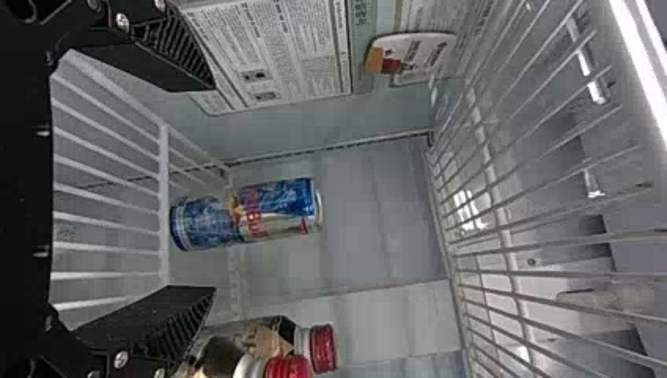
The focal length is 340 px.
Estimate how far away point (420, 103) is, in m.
0.366
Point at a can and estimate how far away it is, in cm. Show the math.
Location: (279, 208)
Endpoints: (236, 215), (319, 203)
Apparent size = √((319 − 236)² + (215 − 203)²) = 84 px
Actual size ≈ 7.2 cm
Depth = focal length × actual size / apparent size = 340 × 7.2 / 84 = 29.1 cm
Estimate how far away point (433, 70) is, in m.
0.301
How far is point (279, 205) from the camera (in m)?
0.295
